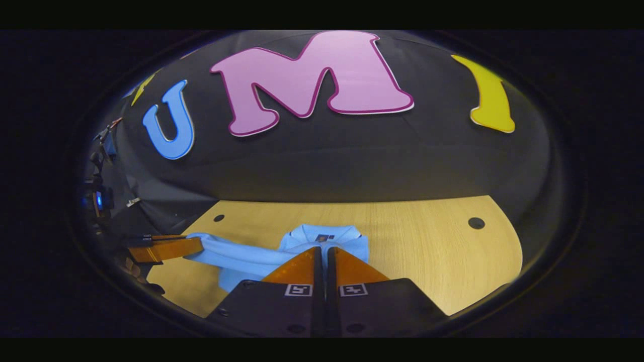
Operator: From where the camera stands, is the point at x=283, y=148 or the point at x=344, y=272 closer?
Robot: The point at x=344, y=272
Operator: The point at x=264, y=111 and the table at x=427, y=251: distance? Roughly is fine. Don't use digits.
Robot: Five hundred six millimetres
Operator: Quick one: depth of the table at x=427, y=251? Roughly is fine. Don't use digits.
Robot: Two hundred sixty-nine millimetres
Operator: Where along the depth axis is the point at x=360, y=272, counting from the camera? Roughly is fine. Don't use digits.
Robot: Ninety millimetres
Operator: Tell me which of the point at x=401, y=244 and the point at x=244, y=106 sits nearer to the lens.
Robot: The point at x=244, y=106
